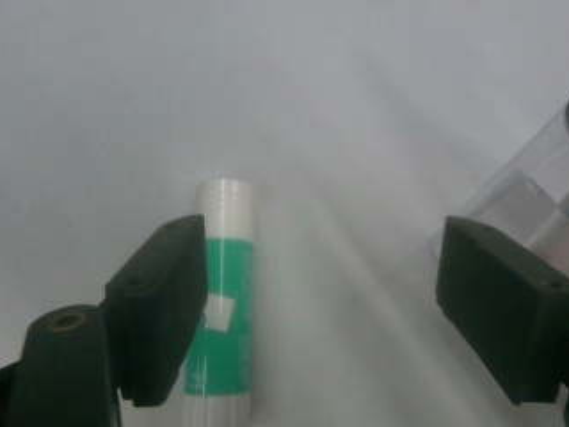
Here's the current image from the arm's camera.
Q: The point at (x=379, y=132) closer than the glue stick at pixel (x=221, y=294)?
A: No.
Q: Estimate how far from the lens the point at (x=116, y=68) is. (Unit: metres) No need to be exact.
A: Depth: 0.22 metres.
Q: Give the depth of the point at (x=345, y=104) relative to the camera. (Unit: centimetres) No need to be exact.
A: Estimated at 19 centimetres.
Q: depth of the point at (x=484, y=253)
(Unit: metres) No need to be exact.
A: About 0.08 metres.
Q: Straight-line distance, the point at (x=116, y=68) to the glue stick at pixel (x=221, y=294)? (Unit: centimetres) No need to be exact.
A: Around 15 centimetres, point to point.
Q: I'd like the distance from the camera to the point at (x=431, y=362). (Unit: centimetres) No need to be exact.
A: Approximately 15 centimetres.
